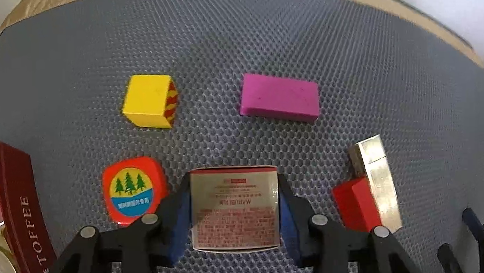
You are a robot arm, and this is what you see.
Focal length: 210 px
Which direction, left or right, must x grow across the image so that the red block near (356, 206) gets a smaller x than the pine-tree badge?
left

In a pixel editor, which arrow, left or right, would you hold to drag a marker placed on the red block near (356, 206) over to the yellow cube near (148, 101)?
left

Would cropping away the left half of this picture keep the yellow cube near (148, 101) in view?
no

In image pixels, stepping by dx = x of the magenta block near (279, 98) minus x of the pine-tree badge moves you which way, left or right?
right

